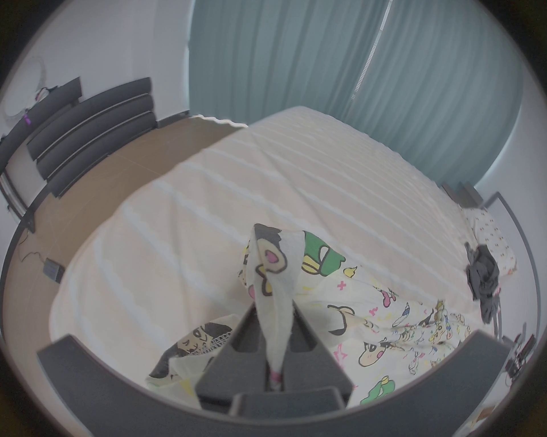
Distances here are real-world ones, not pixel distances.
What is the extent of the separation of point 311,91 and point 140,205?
4.596ft

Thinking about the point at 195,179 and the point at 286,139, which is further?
the point at 286,139

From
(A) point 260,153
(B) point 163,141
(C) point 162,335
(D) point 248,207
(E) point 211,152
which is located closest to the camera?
(C) point 162,335

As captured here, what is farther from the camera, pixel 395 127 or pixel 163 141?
pixel 163 141

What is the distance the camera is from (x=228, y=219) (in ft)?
0.685

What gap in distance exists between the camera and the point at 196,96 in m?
1.258

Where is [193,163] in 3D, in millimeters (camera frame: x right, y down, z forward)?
(-163, -113, 272)

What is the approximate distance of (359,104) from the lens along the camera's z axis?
0.887 metres

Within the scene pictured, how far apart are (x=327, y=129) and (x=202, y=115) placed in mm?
1595

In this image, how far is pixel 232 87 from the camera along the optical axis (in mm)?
1126

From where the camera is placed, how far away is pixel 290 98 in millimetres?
1073

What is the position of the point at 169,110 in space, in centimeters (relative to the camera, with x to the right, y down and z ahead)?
(-111.1, -116.8, 116.4)

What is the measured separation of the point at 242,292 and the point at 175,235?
114 millimetres

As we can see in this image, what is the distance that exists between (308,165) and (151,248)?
0.362 metres

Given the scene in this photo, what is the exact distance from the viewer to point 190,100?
1308 millimetres

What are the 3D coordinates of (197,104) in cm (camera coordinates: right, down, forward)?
(-88.7, -133.6, 134.2)

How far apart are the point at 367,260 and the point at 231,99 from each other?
1745 millimetres

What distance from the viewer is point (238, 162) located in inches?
11.82

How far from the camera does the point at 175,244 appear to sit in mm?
166

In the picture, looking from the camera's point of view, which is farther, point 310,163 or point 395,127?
point 395,127

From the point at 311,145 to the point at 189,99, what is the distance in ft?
6.007

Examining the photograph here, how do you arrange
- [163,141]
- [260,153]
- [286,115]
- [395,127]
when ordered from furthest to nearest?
[163,141] → [395,127] → [286,115] → [260,153]

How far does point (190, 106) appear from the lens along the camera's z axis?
4.503 ft
